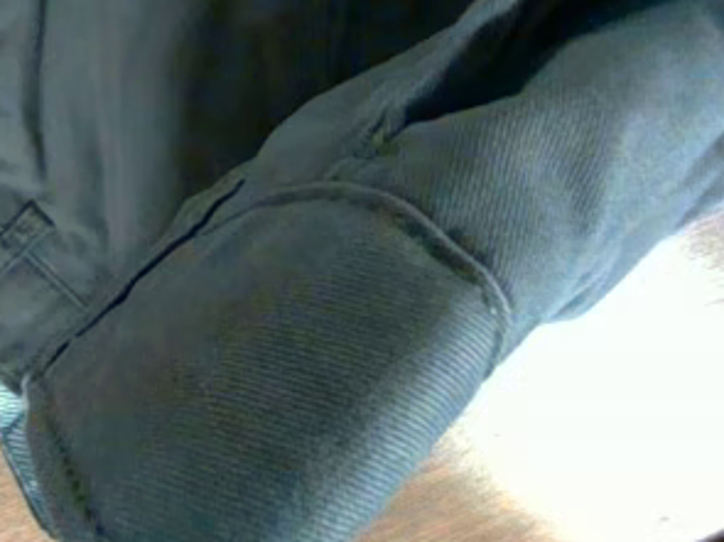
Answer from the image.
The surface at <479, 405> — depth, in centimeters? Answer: 35.6 centimeters
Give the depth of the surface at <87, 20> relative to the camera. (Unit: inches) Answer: 9.3 inches
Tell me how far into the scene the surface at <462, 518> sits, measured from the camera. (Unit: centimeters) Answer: 37.4 centimeters
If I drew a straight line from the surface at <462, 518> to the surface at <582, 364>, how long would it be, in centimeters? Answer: 8.6 centimeters
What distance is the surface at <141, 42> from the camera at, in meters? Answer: 0.245 meters
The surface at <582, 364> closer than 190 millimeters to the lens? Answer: no
